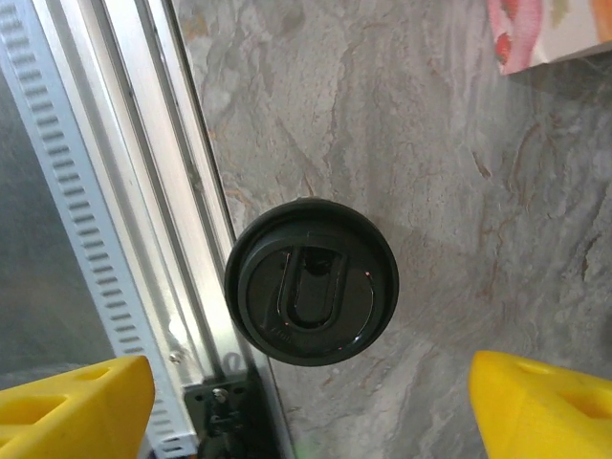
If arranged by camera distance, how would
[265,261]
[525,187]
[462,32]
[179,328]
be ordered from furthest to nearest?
[179,328] → [525,187] → [462,32] → [265,261]

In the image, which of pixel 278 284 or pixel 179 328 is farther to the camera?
pixel 179 328

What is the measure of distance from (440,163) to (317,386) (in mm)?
217

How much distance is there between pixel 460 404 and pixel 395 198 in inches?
7.86

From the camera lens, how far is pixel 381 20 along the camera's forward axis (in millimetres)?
259

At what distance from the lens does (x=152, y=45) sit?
0.265 meters

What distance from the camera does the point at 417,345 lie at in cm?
32.0

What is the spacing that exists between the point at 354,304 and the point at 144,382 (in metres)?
0.108

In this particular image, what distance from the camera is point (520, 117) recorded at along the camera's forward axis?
273 millimetres

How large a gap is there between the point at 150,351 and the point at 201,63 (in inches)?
9.53

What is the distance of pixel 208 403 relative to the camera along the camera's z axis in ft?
1.079

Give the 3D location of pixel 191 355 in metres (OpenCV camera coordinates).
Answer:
(-0.101, 0.110, 0.327)

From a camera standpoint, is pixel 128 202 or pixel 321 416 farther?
pixel 321 416

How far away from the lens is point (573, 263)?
0.300 meters

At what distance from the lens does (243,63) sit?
267 millimetres

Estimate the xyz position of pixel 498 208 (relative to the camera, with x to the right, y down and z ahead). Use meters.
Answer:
(0.149, -0.016, 0.290)

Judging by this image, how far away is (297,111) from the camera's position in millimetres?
275
